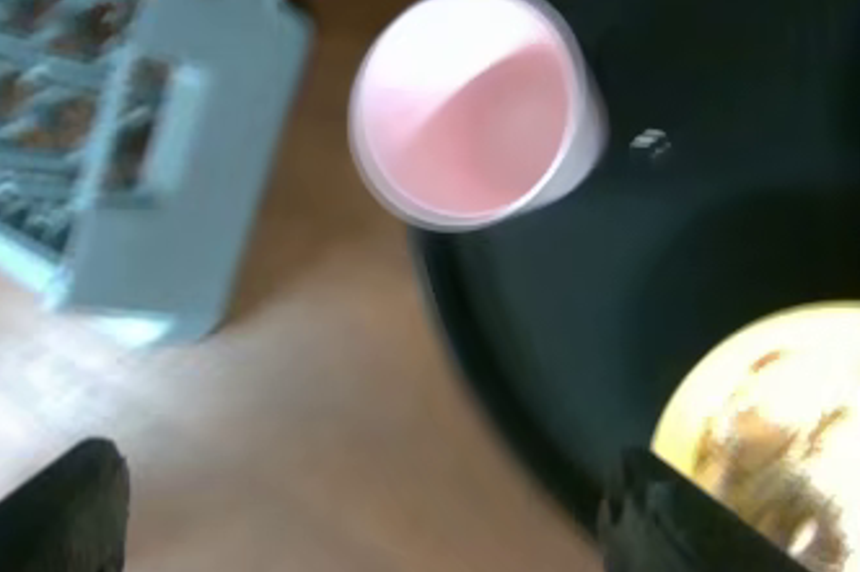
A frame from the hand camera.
the pink cup fingertip range (m) = 0.222
the shallow black tray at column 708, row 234 horizontal offset from tool tip (m) = right by 0.129
end effector approach offset of the shallow black tray (m) = 0.203
